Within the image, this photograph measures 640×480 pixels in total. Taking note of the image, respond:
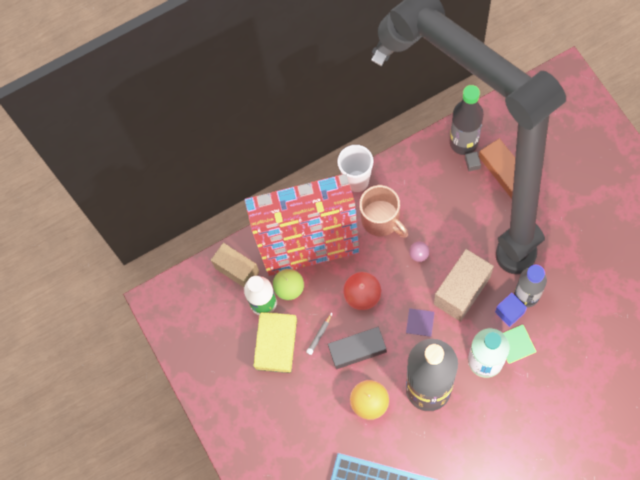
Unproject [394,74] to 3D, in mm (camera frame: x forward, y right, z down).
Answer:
(2793, 186, -414)

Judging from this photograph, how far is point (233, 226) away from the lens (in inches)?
116.77

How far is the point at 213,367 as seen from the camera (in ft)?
7.202

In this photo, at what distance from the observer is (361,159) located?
7.394 feet

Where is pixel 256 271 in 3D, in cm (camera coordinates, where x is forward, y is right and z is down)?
(222.9, -12.7, 6.3)

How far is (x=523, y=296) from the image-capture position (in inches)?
84.14

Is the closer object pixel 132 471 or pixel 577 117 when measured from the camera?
pixel 577 117

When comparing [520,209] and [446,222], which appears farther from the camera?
[446,222]

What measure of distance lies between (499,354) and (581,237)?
0.352m

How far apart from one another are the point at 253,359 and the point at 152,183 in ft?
2.022

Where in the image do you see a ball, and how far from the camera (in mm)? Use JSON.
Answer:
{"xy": [419, 251], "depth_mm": 2204}

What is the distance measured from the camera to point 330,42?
247.0cm

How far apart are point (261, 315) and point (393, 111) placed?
994 mm

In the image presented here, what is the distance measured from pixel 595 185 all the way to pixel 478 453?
597mm

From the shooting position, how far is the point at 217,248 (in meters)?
2.274

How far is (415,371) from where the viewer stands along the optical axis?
75.46 inches

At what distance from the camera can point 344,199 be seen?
1984 mm

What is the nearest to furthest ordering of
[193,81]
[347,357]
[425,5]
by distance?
[425,5] < [347,357] < [193,81]

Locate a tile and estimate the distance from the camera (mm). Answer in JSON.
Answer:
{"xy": [420, 322], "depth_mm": 2196}
